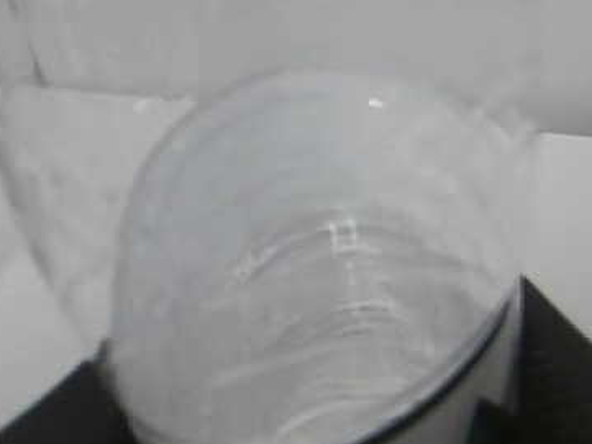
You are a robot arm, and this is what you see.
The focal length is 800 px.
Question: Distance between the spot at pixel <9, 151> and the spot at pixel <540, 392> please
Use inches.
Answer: Roughly 16.4 in

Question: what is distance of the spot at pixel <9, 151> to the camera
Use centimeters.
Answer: Roughly 45.7 cm

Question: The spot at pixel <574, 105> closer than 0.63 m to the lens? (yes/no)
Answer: Yes

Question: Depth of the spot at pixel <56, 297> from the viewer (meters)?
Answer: Roughly 0.361 m

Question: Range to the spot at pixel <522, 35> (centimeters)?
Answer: Roughly 37.4 cm

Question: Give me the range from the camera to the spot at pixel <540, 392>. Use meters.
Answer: Roughly 0.086 m

